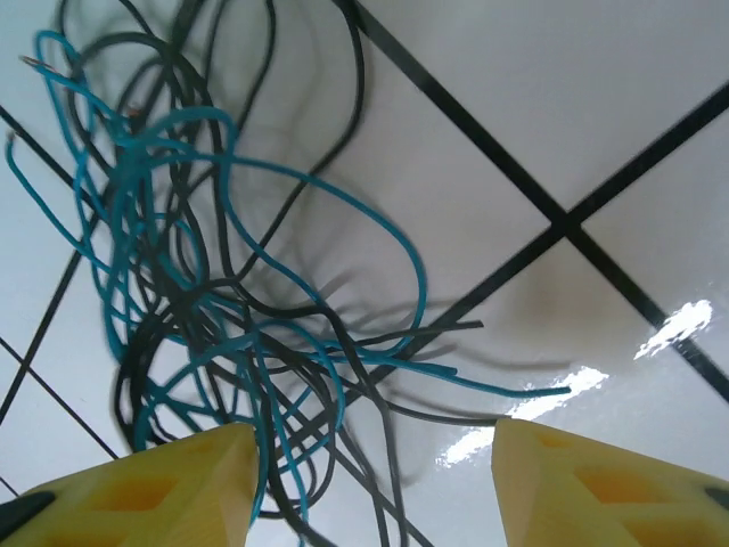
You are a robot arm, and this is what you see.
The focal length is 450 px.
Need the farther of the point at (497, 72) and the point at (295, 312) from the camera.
My answer is the point at (295, 312).

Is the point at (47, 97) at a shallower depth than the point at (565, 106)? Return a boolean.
False

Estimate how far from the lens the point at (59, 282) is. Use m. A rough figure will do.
The depth is 0.17 meters.

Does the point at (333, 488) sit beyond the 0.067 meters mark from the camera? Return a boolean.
True

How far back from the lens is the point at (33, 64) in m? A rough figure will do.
Close to 0.13 meters.

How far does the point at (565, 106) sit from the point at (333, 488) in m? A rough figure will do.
~0.13 meters

